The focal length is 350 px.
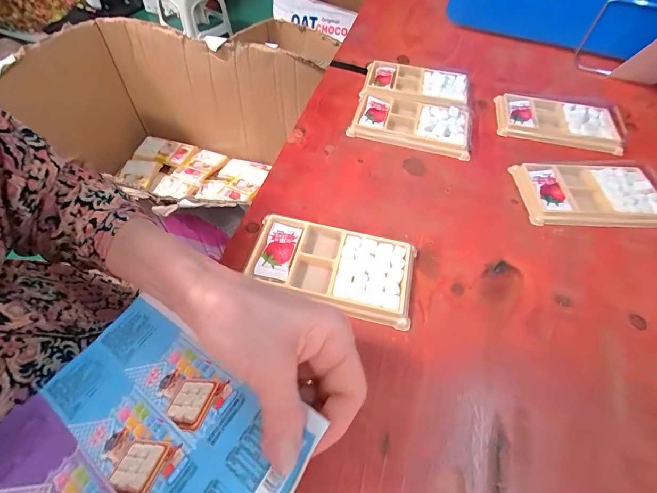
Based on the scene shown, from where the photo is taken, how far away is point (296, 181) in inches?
14.05

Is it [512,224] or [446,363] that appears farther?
[512,224]

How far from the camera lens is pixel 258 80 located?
0.704m

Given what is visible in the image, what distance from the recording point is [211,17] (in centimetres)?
202.2

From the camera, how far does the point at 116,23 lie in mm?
704

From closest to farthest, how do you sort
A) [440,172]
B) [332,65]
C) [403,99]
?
[440,172]
[403,99]
[332,65]

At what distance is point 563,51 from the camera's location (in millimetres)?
551

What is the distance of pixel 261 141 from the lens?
822 millimetres

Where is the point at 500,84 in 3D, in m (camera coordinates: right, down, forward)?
(0.241, -0.227, 0.487)

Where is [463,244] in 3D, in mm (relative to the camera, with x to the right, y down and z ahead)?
(122, -2, 314)

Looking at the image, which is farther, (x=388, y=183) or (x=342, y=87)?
(x=342, y=87)

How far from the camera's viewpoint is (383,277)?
0.921ft

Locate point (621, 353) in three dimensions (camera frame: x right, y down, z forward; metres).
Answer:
(0.217, 0.080, 0.258)

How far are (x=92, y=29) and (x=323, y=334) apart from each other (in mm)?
876

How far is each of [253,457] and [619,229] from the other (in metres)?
0.380

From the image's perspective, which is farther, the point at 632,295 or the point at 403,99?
the point at 403,99

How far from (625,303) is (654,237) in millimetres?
101

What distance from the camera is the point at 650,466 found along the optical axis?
0.216m

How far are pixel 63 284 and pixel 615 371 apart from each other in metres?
0.470

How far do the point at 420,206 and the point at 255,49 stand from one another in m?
0.516

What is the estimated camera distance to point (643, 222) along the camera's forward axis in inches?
13.45

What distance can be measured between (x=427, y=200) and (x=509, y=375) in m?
0.176

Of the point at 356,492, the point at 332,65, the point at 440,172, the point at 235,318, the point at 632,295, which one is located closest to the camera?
the point at 235,318
